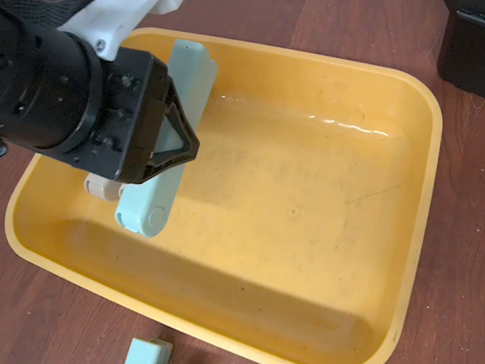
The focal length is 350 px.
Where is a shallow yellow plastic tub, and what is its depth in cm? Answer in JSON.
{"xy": [278, 265], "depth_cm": 32.9}
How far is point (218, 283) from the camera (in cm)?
32.9
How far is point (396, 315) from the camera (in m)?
0.233
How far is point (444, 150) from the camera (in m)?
0.353
